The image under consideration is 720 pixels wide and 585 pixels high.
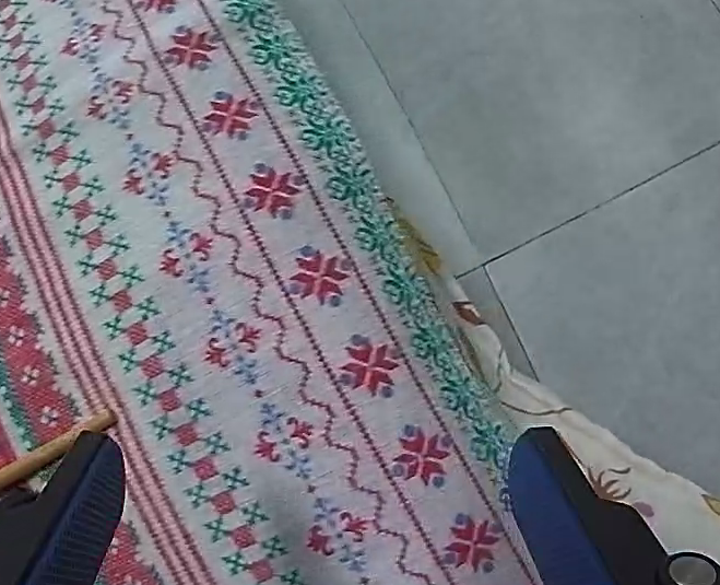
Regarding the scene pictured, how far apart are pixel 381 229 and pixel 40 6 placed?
0.505 feet

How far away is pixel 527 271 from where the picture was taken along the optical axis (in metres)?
0.494

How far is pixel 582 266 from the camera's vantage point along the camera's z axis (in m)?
0.488

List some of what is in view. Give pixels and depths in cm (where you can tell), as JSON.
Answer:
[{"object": "grey tiled floor", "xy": [590, 45], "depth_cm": 50.7}, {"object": "chopstick", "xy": [33, 466]}]

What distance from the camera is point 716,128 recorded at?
0.482m

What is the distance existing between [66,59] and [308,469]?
15.9 centimetres

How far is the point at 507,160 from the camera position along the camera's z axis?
507mm

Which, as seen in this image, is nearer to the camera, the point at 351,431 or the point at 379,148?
the point at 351,431

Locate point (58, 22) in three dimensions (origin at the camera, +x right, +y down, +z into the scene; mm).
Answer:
(-109, -98, 213)

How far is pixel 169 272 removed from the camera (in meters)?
0.194

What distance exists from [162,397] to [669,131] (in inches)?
17.93

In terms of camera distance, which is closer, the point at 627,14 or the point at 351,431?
the point at 351,431

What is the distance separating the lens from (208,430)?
188 millimetres

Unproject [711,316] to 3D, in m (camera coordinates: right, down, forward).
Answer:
(0.270, 0.020, 0.467)

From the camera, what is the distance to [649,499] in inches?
9.55

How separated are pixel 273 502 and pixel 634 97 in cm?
45.3

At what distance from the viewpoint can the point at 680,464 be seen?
45.8 centimetres
